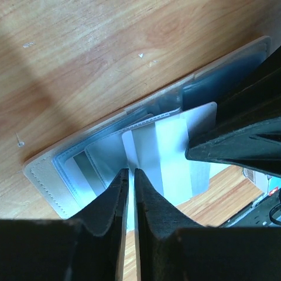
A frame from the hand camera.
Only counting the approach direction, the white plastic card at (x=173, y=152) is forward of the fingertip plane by 0.7 cm.
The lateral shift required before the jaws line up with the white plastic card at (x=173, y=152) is 2.5 cm right.
